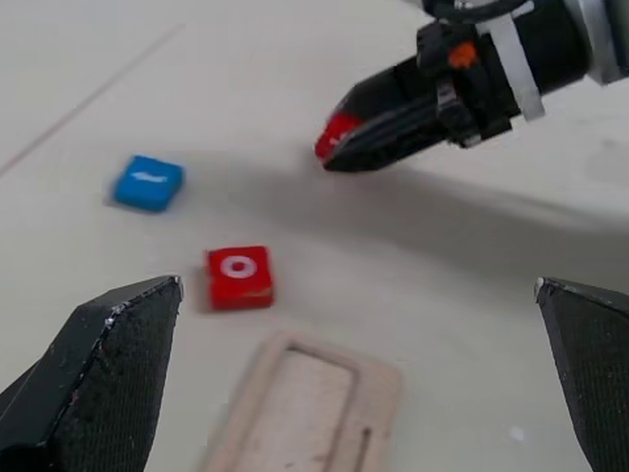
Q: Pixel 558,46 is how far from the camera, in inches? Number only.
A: 9.4
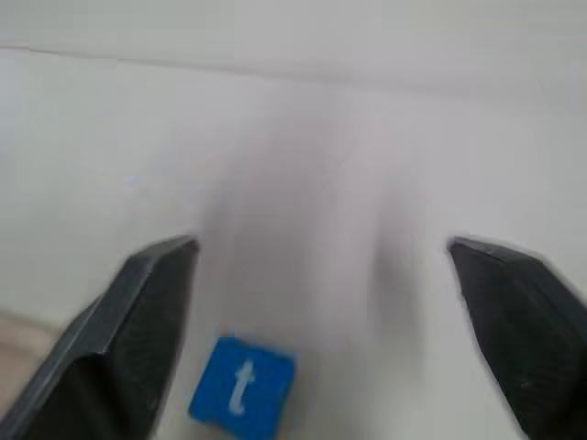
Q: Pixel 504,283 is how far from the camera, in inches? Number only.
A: 2.9
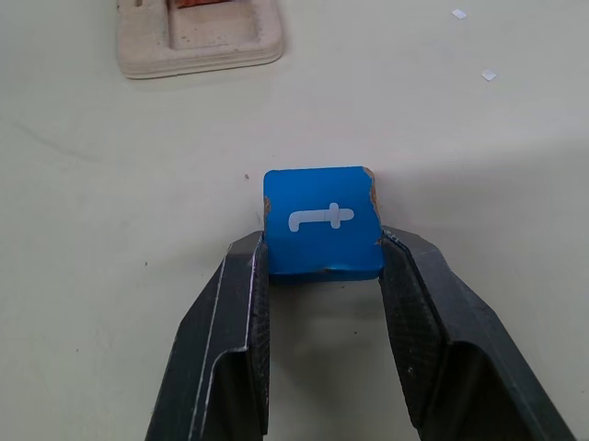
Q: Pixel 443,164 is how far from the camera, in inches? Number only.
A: 4.7
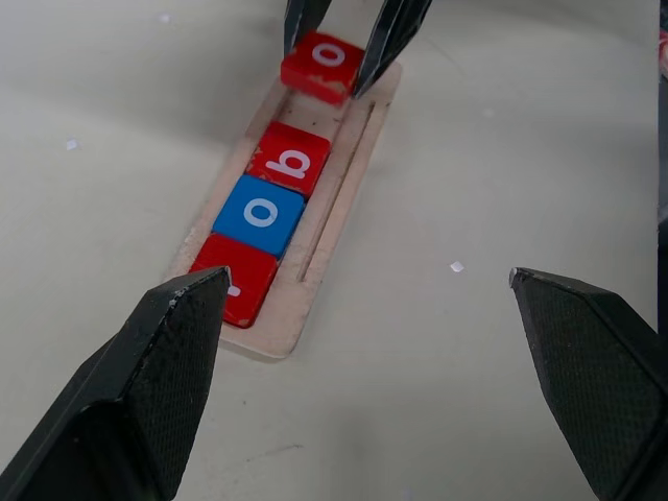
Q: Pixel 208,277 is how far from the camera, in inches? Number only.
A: 3.5
